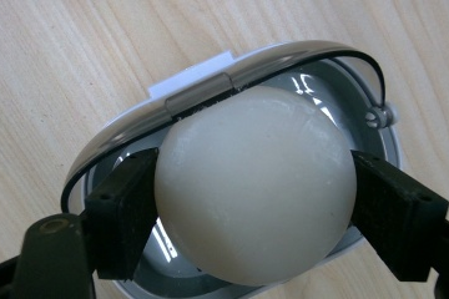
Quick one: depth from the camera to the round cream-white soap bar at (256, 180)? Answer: Its depth is about 8 centimeters.
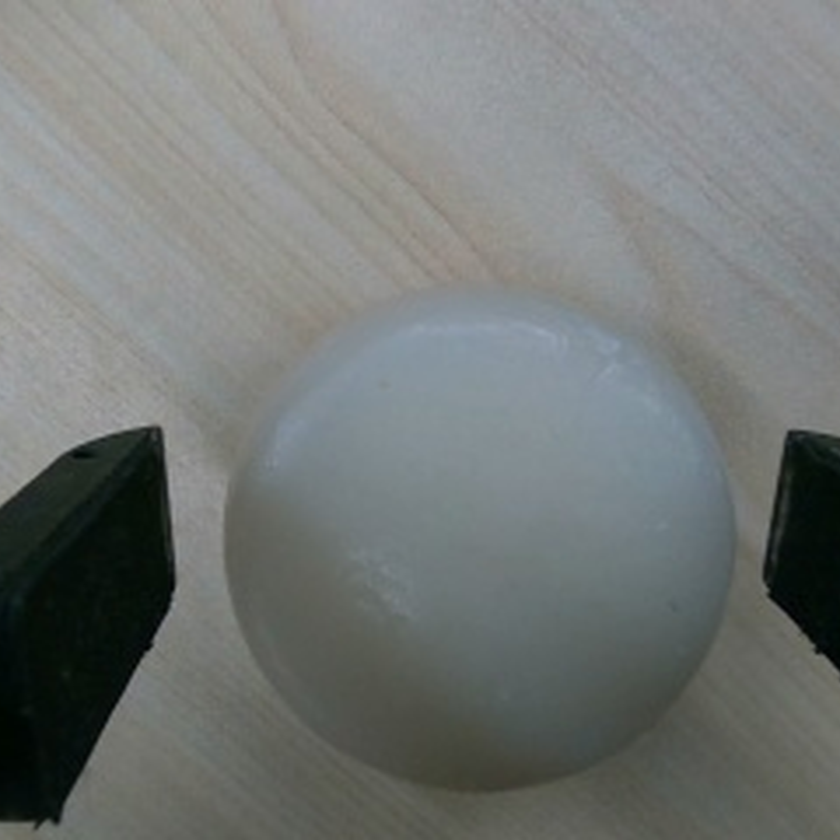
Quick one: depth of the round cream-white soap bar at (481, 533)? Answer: Its depth is about 10 centimeters.
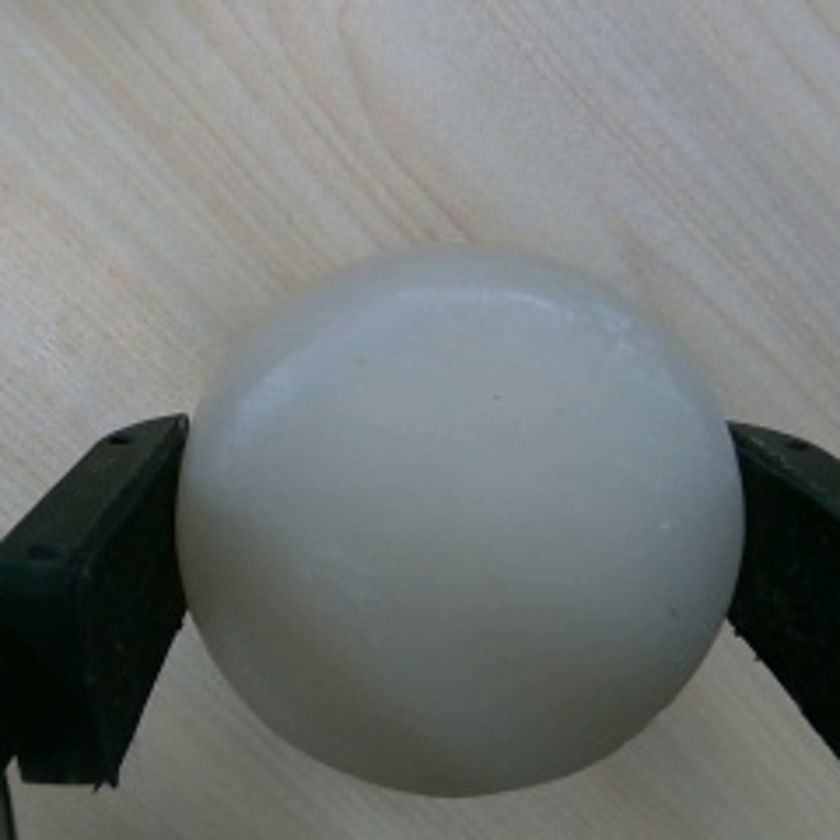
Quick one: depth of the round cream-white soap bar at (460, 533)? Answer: Its depth is about 8 centimeters.
